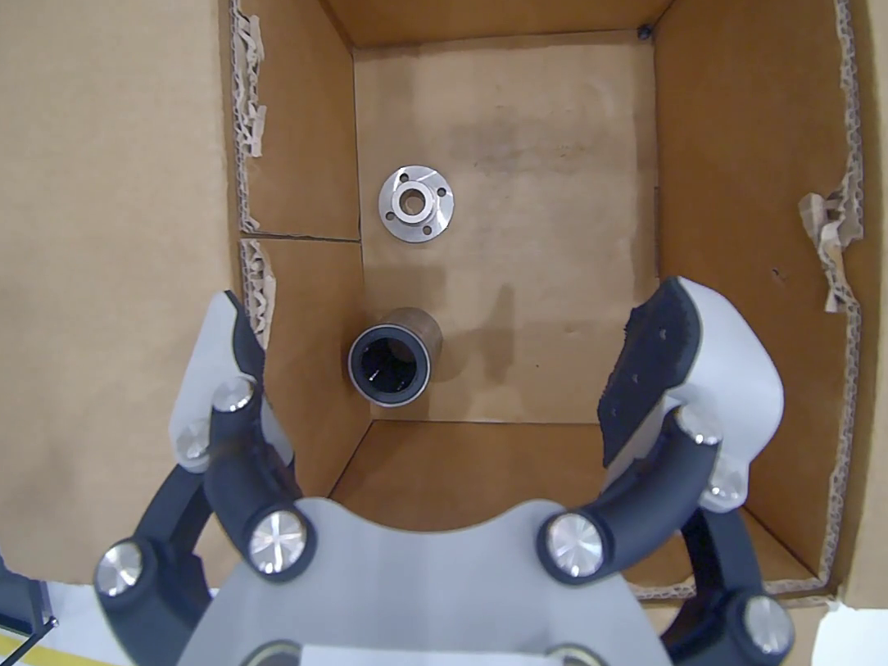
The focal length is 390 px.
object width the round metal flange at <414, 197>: 5.5 centimeters
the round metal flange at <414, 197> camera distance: 29.0 centimeters
